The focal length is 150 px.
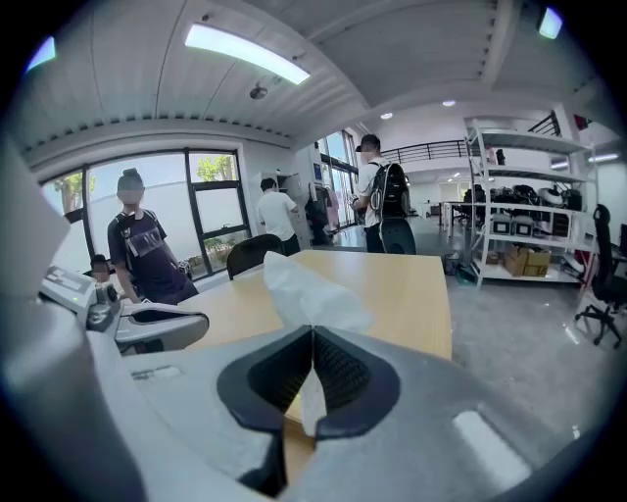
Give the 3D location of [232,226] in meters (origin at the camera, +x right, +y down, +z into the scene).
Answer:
(-1.453, -0.441, 2.388)

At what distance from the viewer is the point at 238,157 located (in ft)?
7.26

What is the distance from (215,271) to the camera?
7.289 ft

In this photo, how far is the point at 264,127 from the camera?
7.091 feet

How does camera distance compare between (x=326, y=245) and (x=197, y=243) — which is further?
(x=326, y=245)

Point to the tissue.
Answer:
(309,289)

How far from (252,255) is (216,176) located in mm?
2152

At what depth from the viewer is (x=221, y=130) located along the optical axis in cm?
167.7

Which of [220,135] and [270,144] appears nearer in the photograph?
[220,135]

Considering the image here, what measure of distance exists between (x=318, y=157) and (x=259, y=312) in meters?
4.27

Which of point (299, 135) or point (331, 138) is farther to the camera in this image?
point (331, 138)

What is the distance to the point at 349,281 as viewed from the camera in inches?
24.02

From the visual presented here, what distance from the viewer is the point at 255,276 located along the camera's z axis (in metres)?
0.82

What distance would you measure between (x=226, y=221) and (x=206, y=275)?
975mm

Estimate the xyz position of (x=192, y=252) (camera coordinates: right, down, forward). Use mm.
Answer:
(-1915, 7, 1922)

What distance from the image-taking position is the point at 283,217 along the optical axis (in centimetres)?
191.3

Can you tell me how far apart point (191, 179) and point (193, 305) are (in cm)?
227.2

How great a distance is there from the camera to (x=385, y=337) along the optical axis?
0.974 feet
